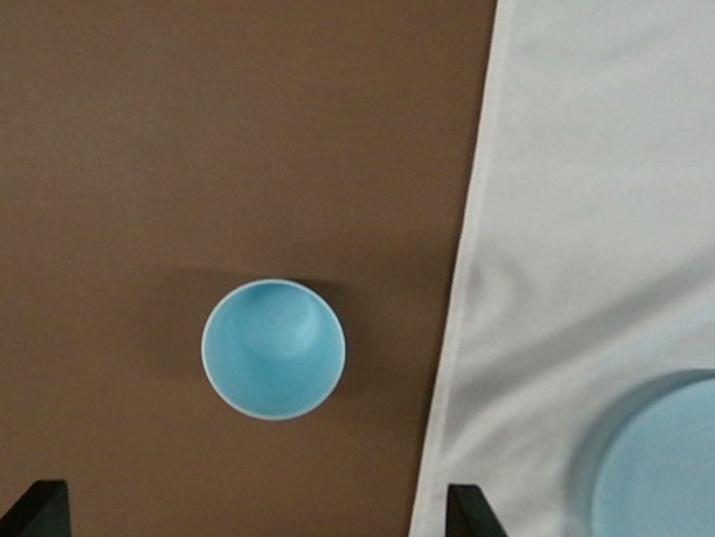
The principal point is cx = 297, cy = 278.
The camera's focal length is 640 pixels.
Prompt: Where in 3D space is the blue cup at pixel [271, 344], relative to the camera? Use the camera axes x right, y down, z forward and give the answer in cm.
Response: (-1.7, 4.4, 42.3)

